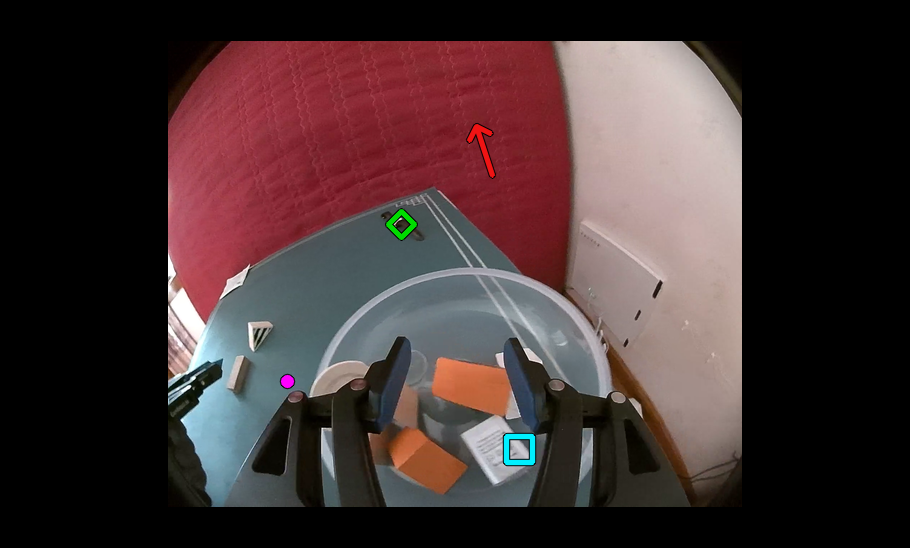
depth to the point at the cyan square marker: 101 millimeters
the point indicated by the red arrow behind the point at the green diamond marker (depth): 102 millimeters
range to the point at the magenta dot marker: 179 millimeters
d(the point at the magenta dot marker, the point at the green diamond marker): 315 millimeters
